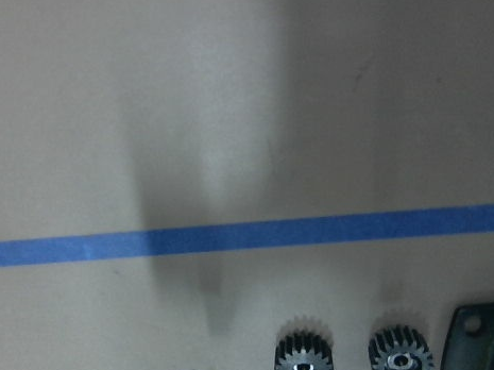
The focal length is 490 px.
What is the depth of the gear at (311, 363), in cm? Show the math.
True size: about 2.2 cm
Edge pixels: (274, 363), (333, 363)
Size in the image = 333 - 274 = 59 px
Distance = focal length * true size / size in the image = 490 * 2.2 / 59 = 18.3 cm
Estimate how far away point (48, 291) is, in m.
0.186
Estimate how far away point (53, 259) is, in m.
0.181
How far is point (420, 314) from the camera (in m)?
0.179
